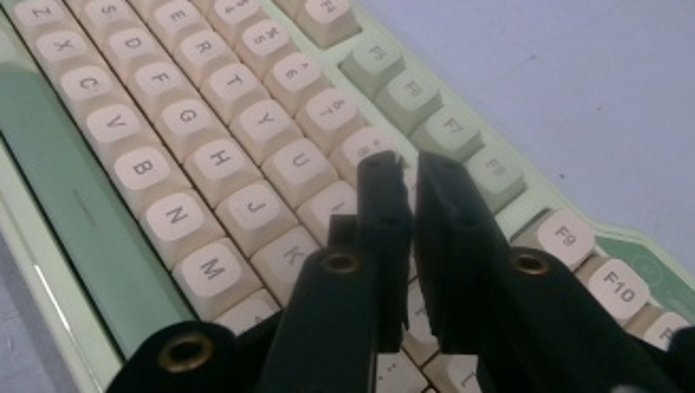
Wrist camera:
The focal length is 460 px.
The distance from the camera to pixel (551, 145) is 200 mm.
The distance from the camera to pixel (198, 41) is 160 mm.
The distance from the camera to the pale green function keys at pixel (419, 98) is 151 mm.
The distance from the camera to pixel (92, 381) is 115 mm.
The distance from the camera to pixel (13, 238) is 130 mm.
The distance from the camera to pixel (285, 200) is 139 mm.
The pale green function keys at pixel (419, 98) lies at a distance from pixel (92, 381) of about 120 mm.
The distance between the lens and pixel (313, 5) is 168 mm.
